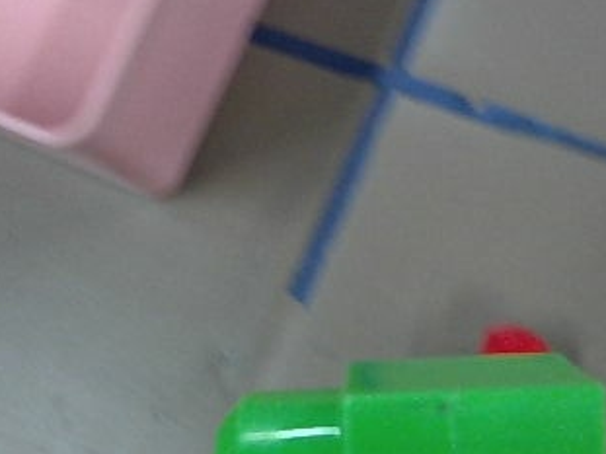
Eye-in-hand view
Query: Can you tell if the surface at (189, 289) is more than 0.2 metres away from the camera?
Result: yes
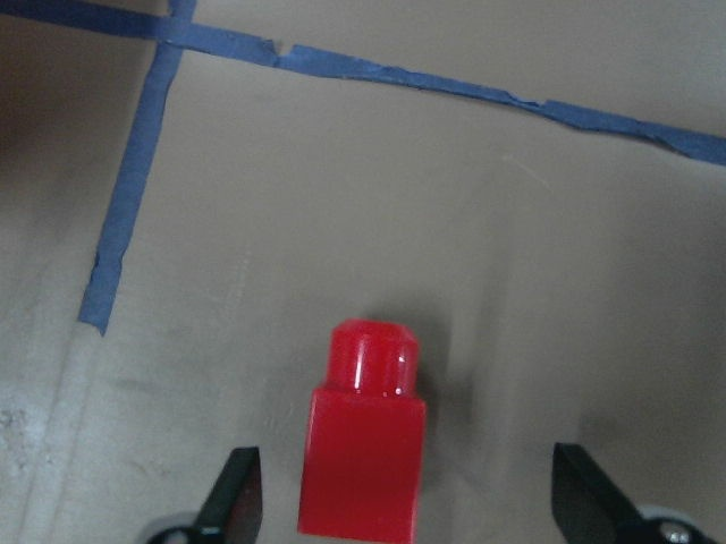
Query: Can you tell if the surface at (580, 151) is more than 0.09 metres away from the camera?
Result: yes
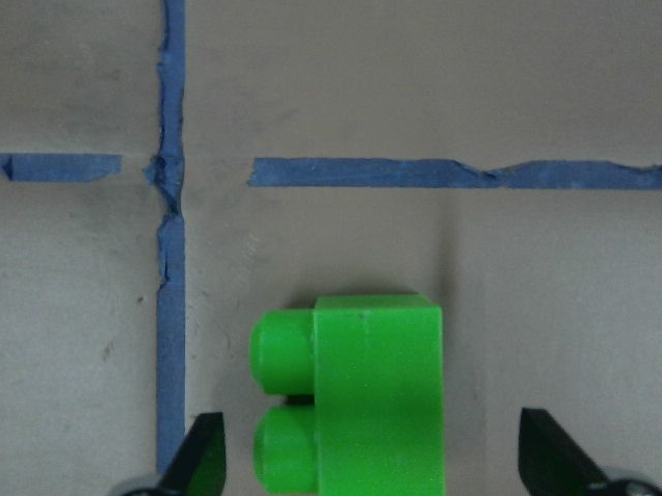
Query: Can you tell if the surface at (28, 112) is more than 0.3 metres away from the camera?
Result: no
